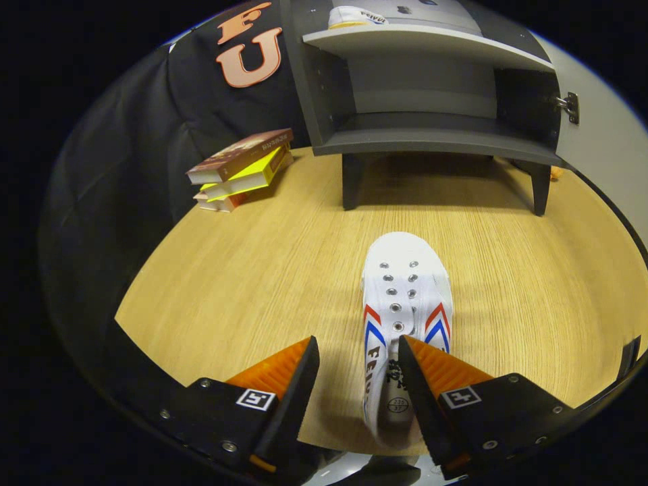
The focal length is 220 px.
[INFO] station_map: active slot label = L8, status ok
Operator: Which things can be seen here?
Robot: A white shoe, a stack of books, a dark grey cabinet with another shoe in it, orange letters on dark cloth, and two gripper fingers.
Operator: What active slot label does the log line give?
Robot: L8
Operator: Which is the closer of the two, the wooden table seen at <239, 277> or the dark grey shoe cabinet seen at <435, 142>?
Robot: dark grey shoe cabinet
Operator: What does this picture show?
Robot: A gripper with orange and black fingers is at a white shoe on a light wooden surface, with a dark grey cabinet and a stack of books behind it.
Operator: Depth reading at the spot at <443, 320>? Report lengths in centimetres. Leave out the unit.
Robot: 14.0
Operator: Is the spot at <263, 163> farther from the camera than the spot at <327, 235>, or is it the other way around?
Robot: spot at <263, 163>
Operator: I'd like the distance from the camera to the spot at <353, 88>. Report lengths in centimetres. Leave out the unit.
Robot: 34.3
